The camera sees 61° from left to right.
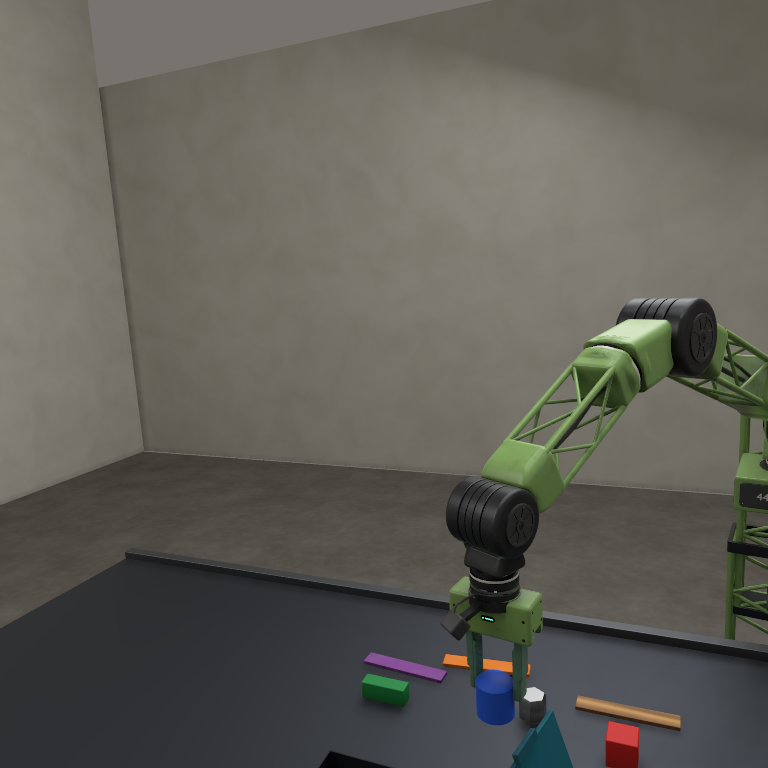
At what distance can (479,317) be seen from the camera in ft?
16.10

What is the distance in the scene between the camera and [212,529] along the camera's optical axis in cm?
434.9

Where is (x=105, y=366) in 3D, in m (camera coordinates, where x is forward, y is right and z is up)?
(6.024, -2.562, 0.161)

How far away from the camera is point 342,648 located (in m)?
1.47

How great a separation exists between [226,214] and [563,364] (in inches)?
121.78

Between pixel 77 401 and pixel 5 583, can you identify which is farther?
pixel 77 401

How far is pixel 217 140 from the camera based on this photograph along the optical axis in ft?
18.15

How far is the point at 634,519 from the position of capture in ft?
13.47

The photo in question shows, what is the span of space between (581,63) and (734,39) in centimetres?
89.4

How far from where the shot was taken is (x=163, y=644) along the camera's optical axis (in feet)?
5.01

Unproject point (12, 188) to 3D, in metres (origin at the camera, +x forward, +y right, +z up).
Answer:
(5.148, -2.921, 1.537)

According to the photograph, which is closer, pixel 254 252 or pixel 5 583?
pixel 5 583

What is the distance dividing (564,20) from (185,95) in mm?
3145

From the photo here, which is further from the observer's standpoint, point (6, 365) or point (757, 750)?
point (6, 365)

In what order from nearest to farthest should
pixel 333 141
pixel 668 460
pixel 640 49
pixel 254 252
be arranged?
pixel 640 49 < pixel 668 460 < pixel 333 141 < pixel 254 252

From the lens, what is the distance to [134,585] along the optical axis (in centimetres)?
183.6

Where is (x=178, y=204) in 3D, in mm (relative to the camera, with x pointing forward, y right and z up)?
(5808, -1823, 1592)

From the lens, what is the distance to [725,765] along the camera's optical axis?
1.07 m

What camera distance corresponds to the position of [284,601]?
169.6 cm

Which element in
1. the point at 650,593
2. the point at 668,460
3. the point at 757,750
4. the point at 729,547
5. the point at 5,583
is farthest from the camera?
the point at 668,460

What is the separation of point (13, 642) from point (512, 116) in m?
4.27

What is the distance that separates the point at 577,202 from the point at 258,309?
2.75 m

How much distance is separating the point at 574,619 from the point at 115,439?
5.51 m
